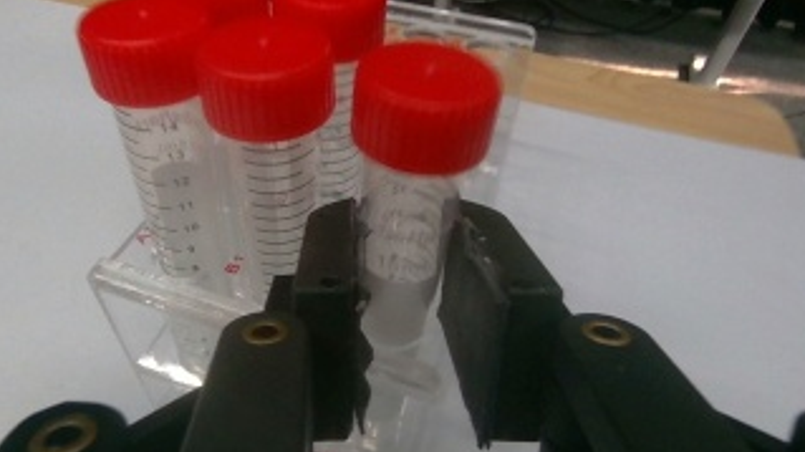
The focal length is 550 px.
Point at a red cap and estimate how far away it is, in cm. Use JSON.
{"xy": [427, 87], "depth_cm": 6.3}
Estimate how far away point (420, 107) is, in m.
0.06
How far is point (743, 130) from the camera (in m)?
0.32
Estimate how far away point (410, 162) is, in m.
0.07
